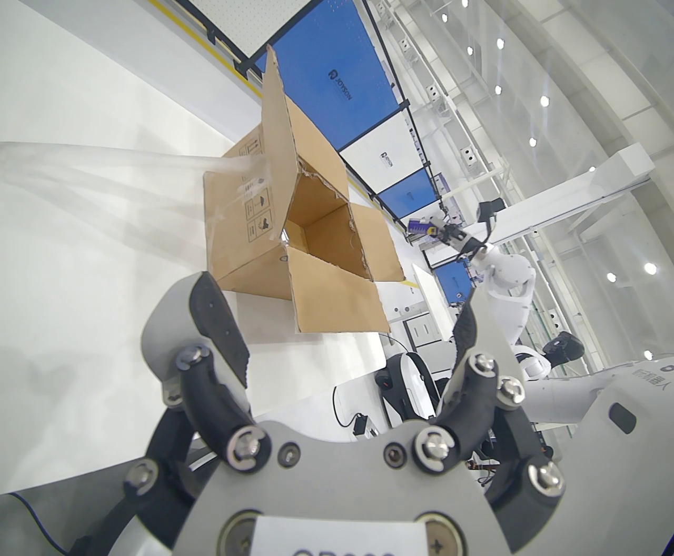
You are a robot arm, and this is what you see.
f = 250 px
Input: Work out how far point (476,245) is from the camera's viewpoint. A rough figure will do. Write numbers in words.
Output: Sixty-four centimetres.
Input: closer to camera: point (347,38) or point (396,125)?
Output: Point (347,38).
Input: Point (311,56) is how far from point (207,107)? A rough figure will do. Write numbers in words.
Output: One hundred twenty-three centimetres.
Input: What's the depth to point (311,56)? A rough figure will do. Write numbers in words.
Output: Two hundred sixteen centimetres.
Input: What's nearer the camera in this picture, point (191,103) or point (128,438)?
Output: Point (128,438).
